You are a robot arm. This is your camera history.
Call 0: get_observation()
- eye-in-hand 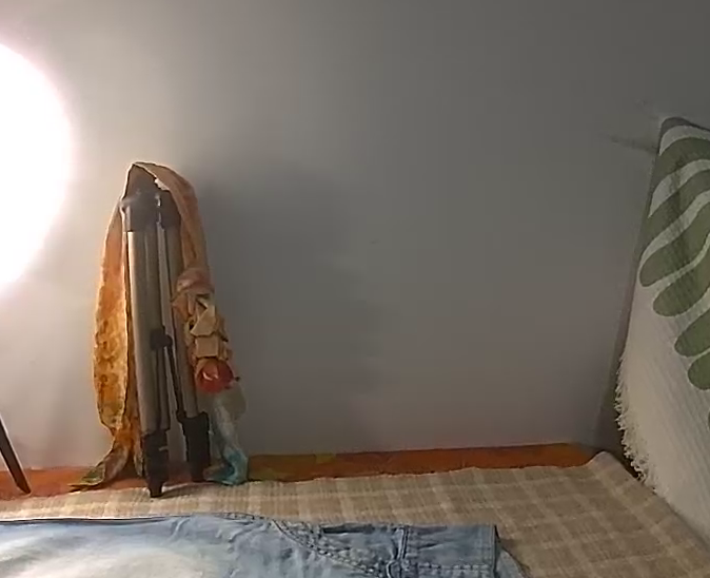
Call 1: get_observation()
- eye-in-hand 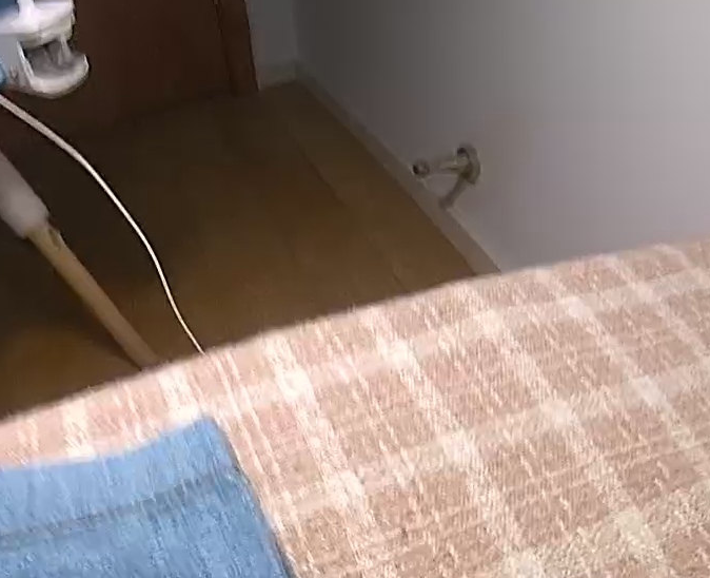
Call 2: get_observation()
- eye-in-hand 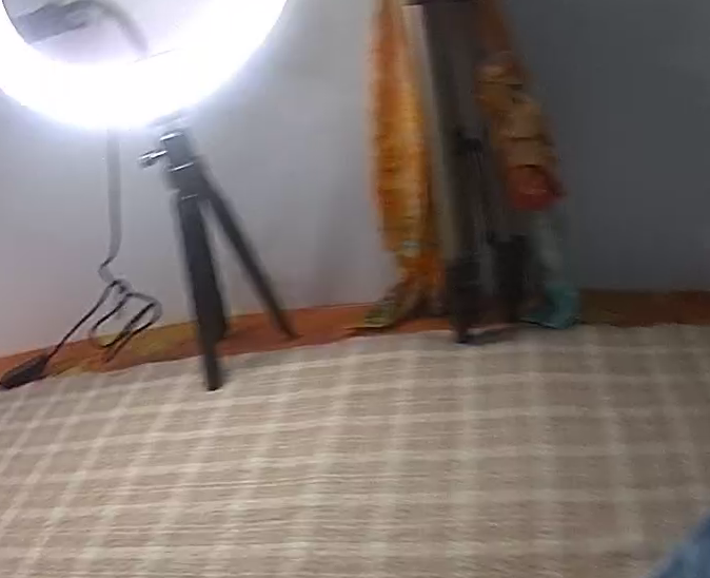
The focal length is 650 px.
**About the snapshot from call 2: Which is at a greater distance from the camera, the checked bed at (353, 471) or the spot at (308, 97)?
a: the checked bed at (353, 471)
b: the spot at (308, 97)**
b

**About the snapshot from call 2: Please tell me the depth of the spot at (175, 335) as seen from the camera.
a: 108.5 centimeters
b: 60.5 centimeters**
b

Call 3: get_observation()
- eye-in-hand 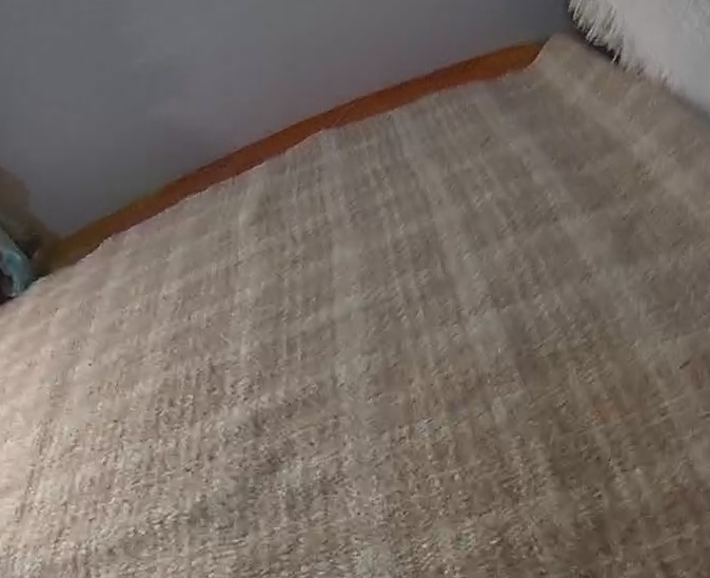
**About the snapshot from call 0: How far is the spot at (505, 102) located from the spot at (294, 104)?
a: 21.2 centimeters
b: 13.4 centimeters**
a

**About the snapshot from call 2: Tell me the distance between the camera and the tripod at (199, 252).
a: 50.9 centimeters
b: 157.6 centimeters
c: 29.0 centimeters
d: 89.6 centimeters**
a

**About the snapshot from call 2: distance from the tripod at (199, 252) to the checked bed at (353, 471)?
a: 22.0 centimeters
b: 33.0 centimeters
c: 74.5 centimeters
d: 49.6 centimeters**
a

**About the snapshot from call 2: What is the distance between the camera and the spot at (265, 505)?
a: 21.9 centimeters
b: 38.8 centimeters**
b

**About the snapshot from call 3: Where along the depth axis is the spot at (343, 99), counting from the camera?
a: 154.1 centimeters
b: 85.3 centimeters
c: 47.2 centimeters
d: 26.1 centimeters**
c

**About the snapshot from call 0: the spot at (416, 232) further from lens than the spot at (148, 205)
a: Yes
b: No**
a

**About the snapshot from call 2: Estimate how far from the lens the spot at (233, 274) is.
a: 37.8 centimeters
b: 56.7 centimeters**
b

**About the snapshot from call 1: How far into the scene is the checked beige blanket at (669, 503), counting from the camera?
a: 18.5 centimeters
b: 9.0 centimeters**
a

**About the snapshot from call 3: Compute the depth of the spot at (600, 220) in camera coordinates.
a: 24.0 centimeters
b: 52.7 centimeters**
a

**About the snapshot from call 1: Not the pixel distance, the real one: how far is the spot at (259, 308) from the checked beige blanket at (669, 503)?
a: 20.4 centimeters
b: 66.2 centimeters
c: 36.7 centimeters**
b

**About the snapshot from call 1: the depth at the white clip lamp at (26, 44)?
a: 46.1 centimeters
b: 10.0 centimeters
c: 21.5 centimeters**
a

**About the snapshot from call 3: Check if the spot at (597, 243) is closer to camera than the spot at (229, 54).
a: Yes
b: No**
a

